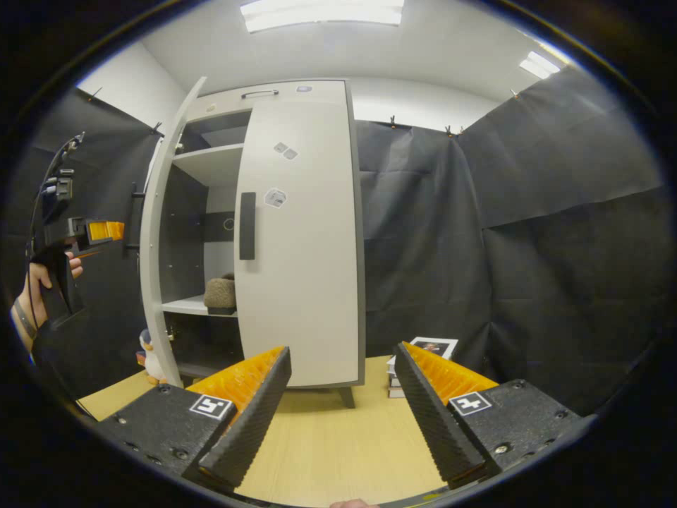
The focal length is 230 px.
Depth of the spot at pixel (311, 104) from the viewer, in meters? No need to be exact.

approx. 0.48 m

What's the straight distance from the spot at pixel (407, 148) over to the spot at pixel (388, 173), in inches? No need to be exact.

approx. 9 in

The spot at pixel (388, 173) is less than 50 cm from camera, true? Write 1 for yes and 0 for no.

0

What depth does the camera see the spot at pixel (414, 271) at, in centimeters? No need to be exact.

approx. 105 cm

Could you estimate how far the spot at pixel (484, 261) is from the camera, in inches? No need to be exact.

approx. 40 in

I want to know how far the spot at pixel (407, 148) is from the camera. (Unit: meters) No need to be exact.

approx. 1.08 m

